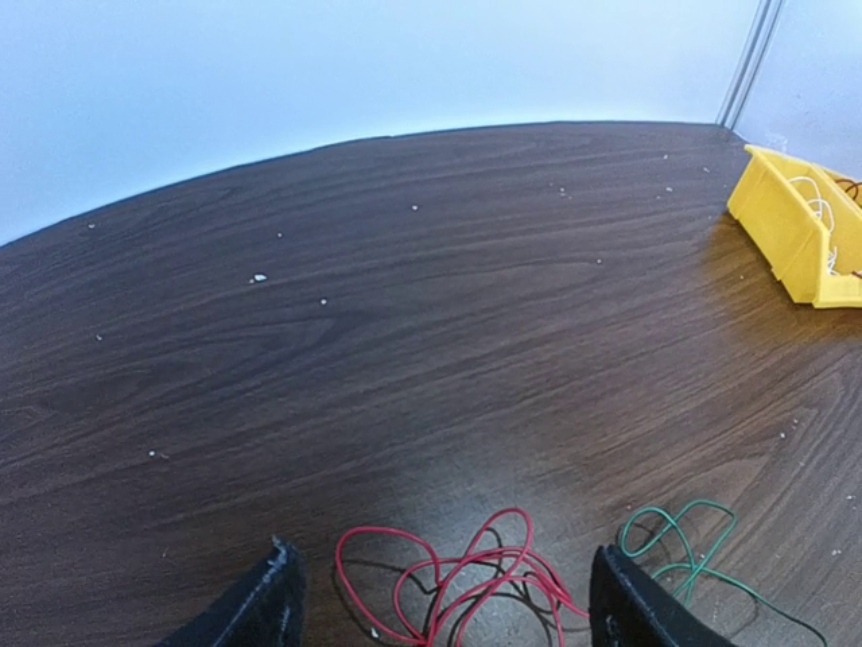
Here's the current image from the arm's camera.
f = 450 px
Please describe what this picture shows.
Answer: The picture shows a dark wood-grain surface with loose red and green wires near two black gripper fingers, a yellow open container holding more wires at the right, and a pale wall or panel behind.
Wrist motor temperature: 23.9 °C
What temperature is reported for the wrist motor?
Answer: 23.9 °C
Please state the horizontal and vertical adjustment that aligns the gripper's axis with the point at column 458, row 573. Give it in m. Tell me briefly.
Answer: Adjust 0.006 m to the right and 0.092 m down.
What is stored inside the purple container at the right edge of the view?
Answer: The container is yellow; it holds wires.
